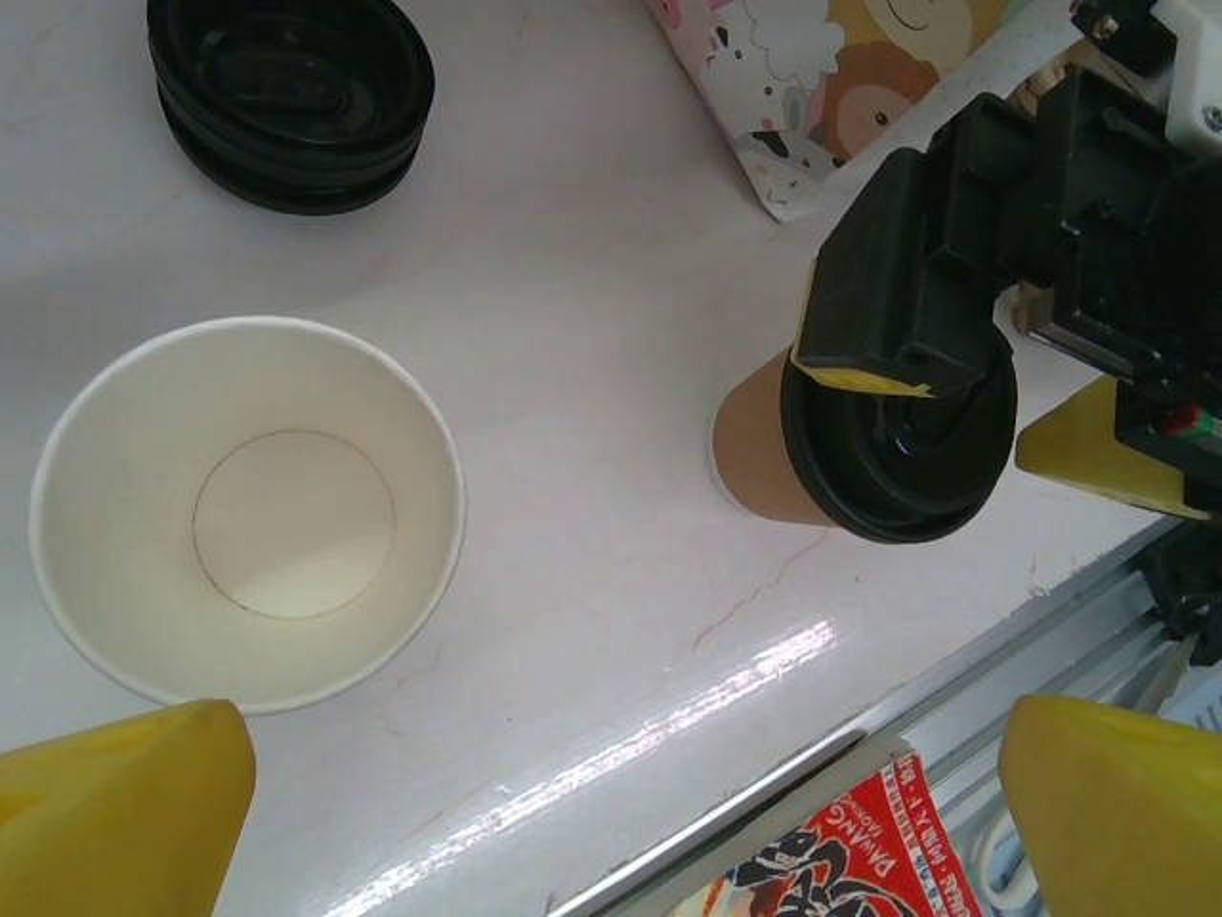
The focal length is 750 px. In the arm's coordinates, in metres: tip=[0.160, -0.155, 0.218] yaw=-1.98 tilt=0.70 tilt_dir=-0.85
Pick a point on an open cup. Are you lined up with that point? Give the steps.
Open cup: pixel (249, 514)
Spot straight below the gripper: (442, 643)
Error right in the picture ≈ -0.067 m
Error up in the picture ≈ 0.044 m
Picture right, in the arm's axes = (cos(yaw), sin(yaw)) = (cos(-1.98), sin(-1.98)) = (-0.398, -0.917)
Picture up, in the arm's axes = (-sin(yaw), cos(yaw)) = (0.917, -0.398)
Move = error right × picture right + error up × picture up = -0.067 × (-0.398, -0.917) + 0.044 × (0.917, -0.398) = (0.067, 0.044) m
Goal = tip + move = (0.160, -0.155) + (0.067, 0.044) = (0.227, -0.111) m
Distance to move = √(0.067² + 0.044²) = 0.080 m
Lined up (within 0.02 m)? 0.080 ≥ 0.02, so no
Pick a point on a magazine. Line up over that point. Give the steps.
Magazine: pixel (862, 868)
Spot straight below the gripper: (442, 643)
Error right in the picture ≈ 0.169 m
Error up in the picture ≈ -0.096 m
Picture right, in the arm's axes = (cos(yaw), sin(yaw)) = (cos(-1.98), sin(-1.98)) = (-0.398, -0.917)
Picture up, in the arm's axes = (-sin(yaw), cos(yaw)) = (0.917, -0.398)
Move = error right × picture right + error up × picture up = 0.169 × (-0.398, -0.917) + (-0.096) × (0.917, -0.398) = (-0.155, -0.117) m
Goal = tip + move = (0.160, -0.155) + (-0.155, -0.117) = (0.005, -0.272) m
Distance to move = √((-0.155)² + (-0.117)²) = 0.194 m
Already lined up (within 0.02 m)? 0.194 ≥ 0.02, so no
